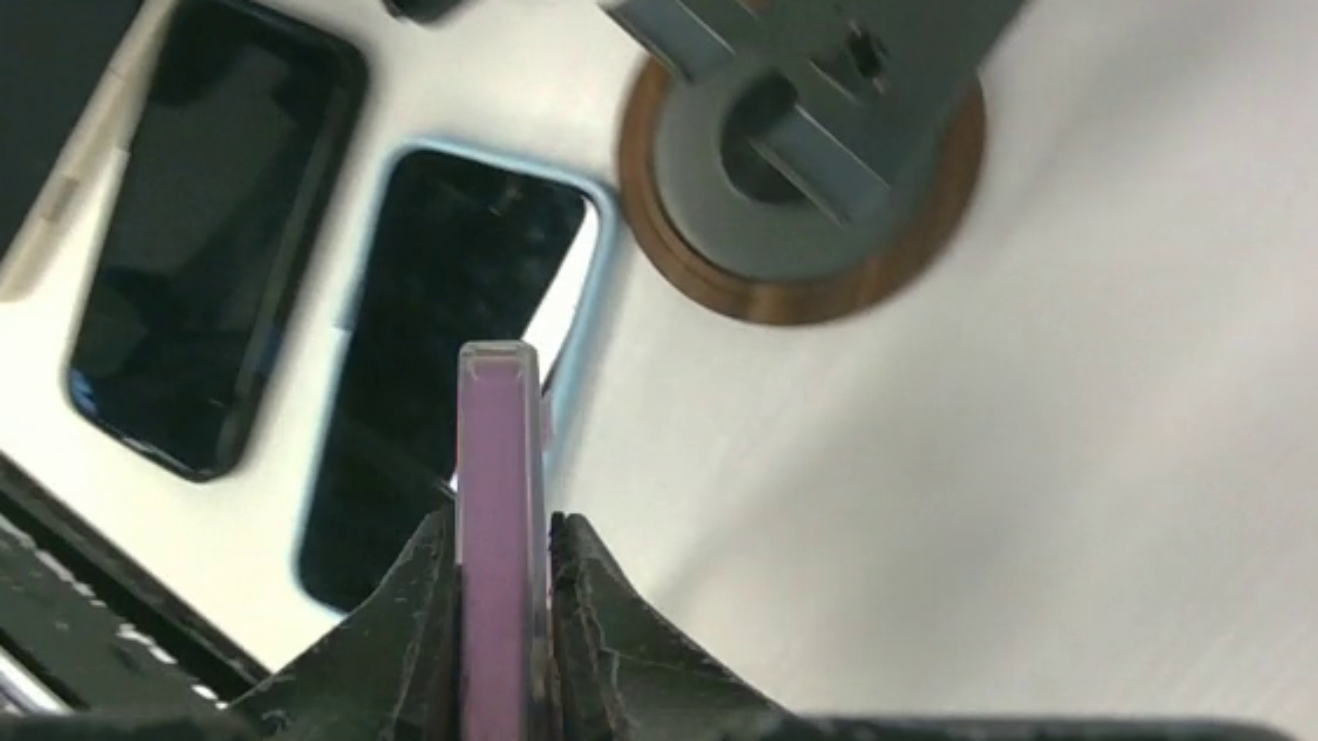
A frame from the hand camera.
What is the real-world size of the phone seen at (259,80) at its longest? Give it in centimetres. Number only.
15.0
